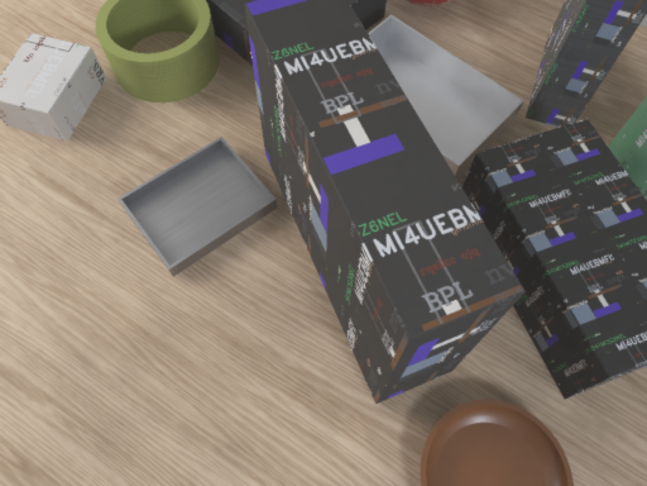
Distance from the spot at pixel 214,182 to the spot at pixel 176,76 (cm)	10 cm
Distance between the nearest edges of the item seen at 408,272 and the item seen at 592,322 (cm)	6 cm
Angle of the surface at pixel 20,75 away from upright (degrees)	90°
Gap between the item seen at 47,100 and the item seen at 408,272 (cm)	16 cm
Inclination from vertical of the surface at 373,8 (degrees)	0°
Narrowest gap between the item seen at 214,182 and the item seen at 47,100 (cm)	8 cm
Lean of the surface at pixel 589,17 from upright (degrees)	0°
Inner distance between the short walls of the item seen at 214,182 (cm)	9 cm
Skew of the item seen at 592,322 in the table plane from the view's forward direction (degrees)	21°
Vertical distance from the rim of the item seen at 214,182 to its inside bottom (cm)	1 cm
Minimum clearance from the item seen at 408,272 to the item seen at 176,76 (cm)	9 cm
